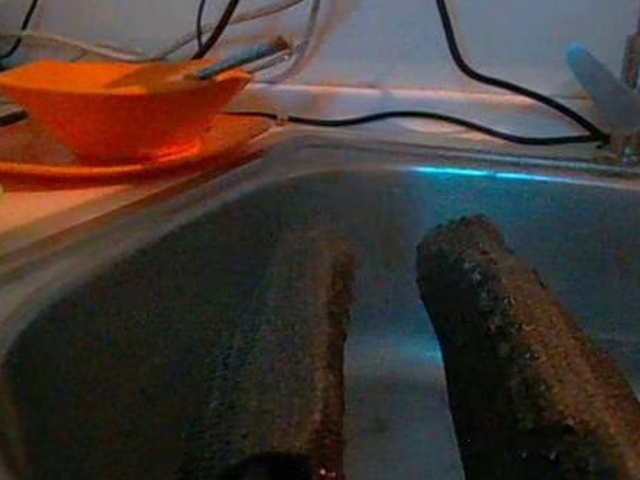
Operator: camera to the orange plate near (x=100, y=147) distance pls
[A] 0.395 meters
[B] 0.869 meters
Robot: [A] 0.395 meters
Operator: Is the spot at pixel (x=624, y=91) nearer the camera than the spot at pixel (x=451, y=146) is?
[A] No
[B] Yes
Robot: [B] Yes
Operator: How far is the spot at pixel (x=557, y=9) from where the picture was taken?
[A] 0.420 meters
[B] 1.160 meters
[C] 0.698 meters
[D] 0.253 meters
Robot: [A] 0.420 meters
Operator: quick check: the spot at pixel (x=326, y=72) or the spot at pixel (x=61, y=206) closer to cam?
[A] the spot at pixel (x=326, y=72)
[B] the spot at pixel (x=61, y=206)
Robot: [B] the spot at pixel (x=61, y=206)
